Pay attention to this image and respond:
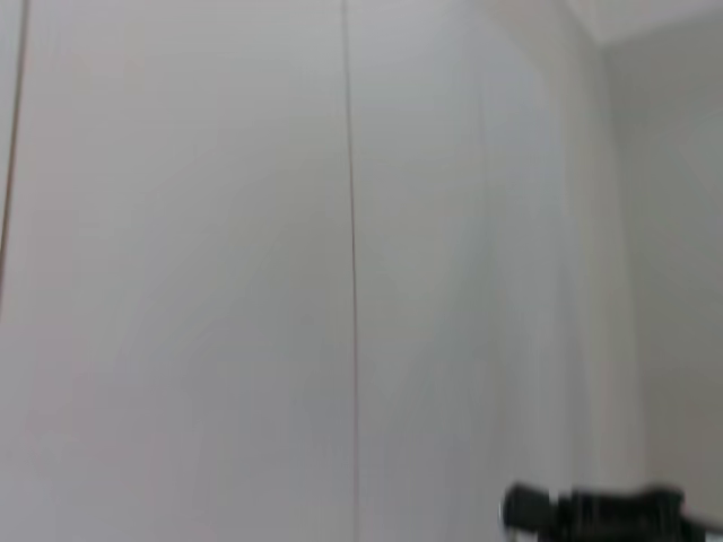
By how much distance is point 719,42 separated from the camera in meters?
1.599

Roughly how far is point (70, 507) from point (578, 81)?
1428 mm

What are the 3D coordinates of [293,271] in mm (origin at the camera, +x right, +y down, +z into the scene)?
(-59, -2, 667)

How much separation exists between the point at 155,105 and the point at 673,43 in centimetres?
148.7

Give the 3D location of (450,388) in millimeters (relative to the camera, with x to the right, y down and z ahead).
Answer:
(120, 144, 861)

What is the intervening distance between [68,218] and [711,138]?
1.504 metres

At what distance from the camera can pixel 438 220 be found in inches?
36.19

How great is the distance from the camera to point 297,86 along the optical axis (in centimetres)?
73.0

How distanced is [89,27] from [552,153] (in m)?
0.993

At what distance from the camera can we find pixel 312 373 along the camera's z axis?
26.06 inches

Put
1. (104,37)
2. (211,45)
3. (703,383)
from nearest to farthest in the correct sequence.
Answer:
(104,37), (211,45), (703,383)

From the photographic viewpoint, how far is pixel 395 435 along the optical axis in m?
0.754

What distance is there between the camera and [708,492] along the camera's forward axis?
1.441 m

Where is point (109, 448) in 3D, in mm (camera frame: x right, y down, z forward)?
(-170, 122, 483)

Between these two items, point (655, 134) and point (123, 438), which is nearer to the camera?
point (123, 438)

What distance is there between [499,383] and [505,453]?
0.095 metres

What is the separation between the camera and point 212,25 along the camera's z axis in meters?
0.647

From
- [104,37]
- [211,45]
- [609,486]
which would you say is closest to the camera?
[104,37]

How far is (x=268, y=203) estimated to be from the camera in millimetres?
658

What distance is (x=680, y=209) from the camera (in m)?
1.581

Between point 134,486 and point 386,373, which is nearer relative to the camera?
point 134,486

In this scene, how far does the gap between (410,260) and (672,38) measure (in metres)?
1.206

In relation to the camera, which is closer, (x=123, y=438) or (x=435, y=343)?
(x=123, y=438)
